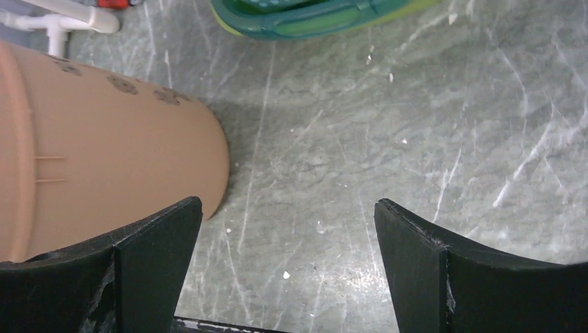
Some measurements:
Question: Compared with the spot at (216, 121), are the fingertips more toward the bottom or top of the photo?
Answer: bottom

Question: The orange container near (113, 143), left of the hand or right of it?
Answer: left

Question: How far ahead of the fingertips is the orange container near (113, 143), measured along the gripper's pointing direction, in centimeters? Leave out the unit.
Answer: 10.6

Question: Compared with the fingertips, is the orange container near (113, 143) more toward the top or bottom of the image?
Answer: top

